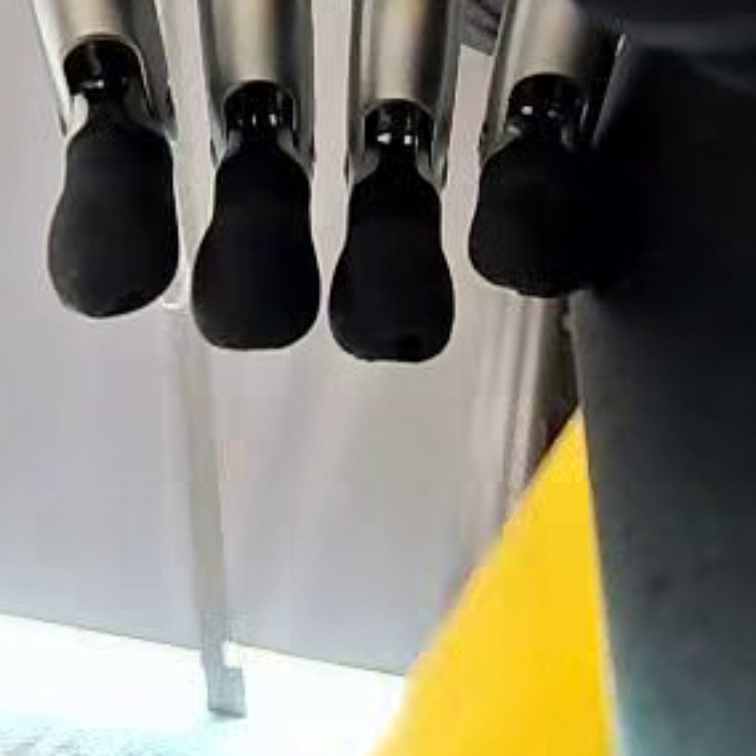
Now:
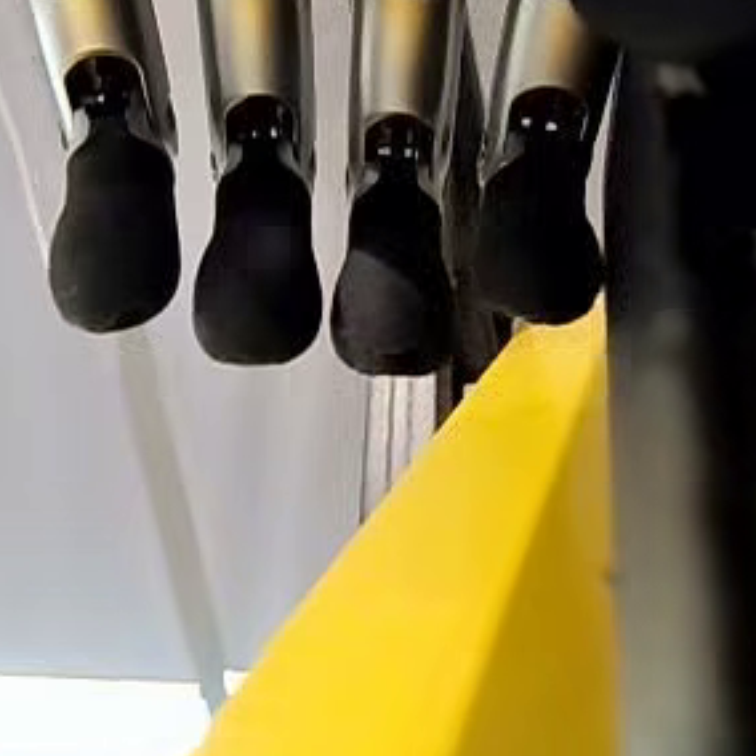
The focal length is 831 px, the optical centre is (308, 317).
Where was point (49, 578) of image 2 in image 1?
[72, 529]
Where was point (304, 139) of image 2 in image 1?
on the gripper
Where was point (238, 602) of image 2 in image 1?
[247, 577]
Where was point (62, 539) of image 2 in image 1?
[91, 493]
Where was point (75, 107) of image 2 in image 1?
on the gripper
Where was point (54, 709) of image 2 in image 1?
[56, 651]
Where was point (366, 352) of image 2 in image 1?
on the gripper
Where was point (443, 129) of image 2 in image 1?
on the gripper
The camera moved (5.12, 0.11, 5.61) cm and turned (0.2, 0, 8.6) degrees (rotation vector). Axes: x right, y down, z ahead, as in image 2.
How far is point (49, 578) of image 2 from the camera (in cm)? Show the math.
Same point in image 1: (72, 529)
Lens distortion: small
Corrected for the turn = (72, 529) rotated by (-0.2, 0, -8.6) degrees = (106, 565)
Parallax in x = 106 - 49 = 57 px
Pixels from centre = 106 - 308 = -202 px
Depth = (focal length * move right - pixels from centre * move ahead) / parallax = (831 * 5.12 - (-202) * 5.61) / 57 = (4254.72 - (-1133.22)) / 57 = 5387.94 / 57 = 94.5 cm
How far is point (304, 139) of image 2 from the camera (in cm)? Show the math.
Same point in image 1: it moves with the camera, so can't triangulate
Depth ≈ 12.8 cm
